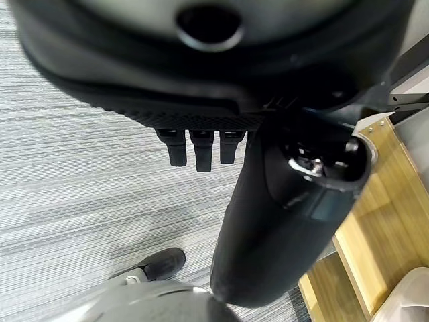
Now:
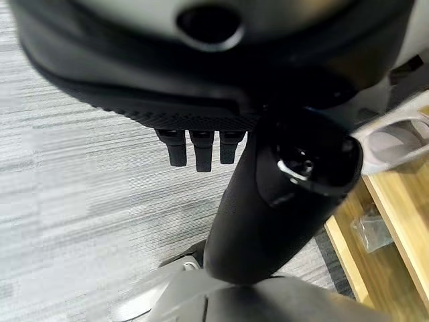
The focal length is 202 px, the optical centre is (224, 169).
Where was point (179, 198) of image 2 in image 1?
[135, 206]
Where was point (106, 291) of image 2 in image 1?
[42, 310]
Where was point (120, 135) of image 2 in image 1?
[72, 136]
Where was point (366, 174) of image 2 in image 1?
hidden
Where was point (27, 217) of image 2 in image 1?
out of view
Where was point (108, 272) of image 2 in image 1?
[46, 288]
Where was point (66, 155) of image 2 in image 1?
[5, 155]
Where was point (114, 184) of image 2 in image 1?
[61, 189]
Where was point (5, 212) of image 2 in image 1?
out of view
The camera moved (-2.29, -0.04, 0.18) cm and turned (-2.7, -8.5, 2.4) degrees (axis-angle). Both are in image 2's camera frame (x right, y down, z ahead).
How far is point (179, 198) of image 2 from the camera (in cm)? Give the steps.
In image 1: (135, 206)
Lens distortion: small
Corrected for the turn = (135, 206) rotated by (2.7, 8.5, -2.4) degrees = (171, 197)
Shift in x = 171 − 179 = -8 px, too small to triangulate
Depth by eye ≈ 58.1 cm
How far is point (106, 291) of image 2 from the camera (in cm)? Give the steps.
In image 1: (42, 310)
Lens distortion: small
Corrected for the turn = (42, 310) rotated by (2.7, 8.5, -2.4) degrees = (99, 288)
Shift in x = 99 − 106 = -7 px, too small to triangulate
Depth by eye ≈ 50.4 cm
